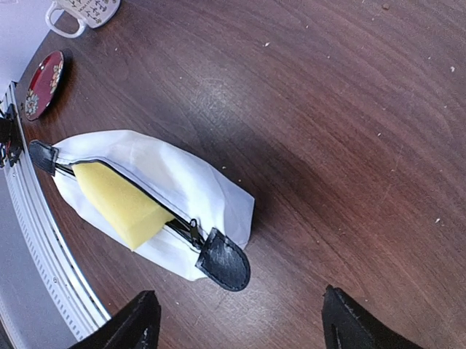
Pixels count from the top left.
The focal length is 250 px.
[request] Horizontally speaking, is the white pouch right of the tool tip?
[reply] Nope.
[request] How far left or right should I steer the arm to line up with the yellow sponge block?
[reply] Left 71 mm.
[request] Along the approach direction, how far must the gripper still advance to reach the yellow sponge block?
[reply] About 70 mm.
